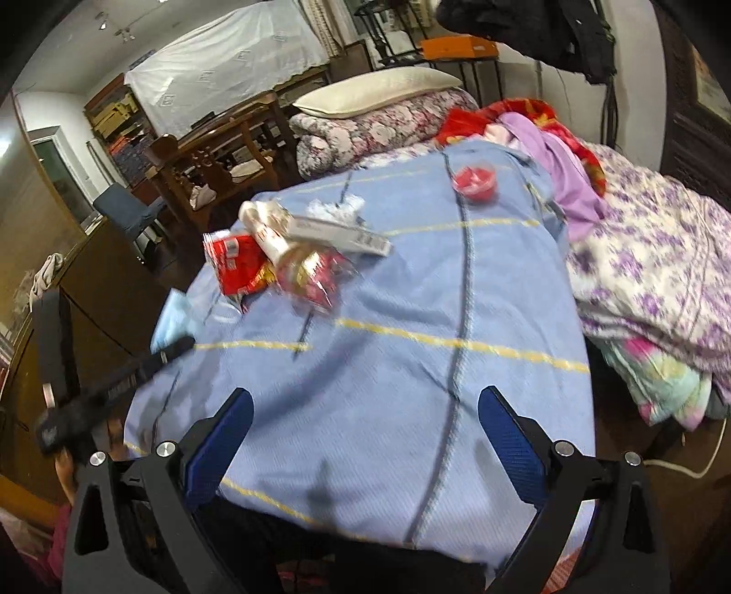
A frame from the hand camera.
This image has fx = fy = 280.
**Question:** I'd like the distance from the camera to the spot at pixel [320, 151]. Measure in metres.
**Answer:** About 0.907 metres.

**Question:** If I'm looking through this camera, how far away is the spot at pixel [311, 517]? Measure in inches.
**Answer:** About 5.9 inches.

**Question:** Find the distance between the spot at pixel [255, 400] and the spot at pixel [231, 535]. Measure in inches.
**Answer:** About 5.9 inches.

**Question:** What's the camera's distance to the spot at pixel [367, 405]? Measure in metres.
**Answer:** About 0.191 metres.

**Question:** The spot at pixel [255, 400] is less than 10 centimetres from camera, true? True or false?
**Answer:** False.

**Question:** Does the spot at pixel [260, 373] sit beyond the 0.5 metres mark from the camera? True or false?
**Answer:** False.

